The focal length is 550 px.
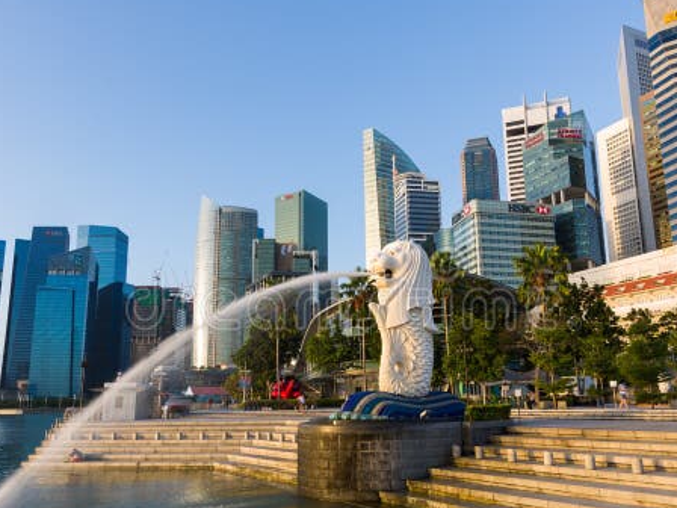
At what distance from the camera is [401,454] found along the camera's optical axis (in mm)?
17261

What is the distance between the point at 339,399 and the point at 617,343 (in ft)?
73.4

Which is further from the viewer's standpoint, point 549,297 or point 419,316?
point 549,297

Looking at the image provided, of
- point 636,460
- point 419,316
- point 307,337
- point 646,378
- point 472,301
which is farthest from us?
point 307,337

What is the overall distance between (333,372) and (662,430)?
54906mm

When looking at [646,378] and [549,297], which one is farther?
[549,297]

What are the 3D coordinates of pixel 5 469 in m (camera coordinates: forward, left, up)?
(30.55, 18.58, -12.19)

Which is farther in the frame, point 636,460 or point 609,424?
point 609,424

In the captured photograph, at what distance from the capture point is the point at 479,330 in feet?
129

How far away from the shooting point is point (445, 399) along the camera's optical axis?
19538 mm

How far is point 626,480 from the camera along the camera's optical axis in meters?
13.0

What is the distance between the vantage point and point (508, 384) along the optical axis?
47.1 metres

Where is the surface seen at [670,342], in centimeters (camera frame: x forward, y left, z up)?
(3394, -2109, -575)

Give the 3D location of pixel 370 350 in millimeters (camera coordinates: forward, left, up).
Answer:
(57674, -3548, -10448)

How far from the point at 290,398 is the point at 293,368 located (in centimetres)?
1774

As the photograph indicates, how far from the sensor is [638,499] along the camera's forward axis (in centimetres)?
1192

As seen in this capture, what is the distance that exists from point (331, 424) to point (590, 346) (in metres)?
22.8

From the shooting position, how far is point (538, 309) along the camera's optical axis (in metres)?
41.6

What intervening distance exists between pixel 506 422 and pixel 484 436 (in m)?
1.36

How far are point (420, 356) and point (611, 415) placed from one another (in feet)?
42.1

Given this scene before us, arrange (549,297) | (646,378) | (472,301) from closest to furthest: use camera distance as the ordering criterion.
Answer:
(646,378), (549,297), (472,301)

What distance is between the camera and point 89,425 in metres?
31.8

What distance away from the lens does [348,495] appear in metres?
17.1
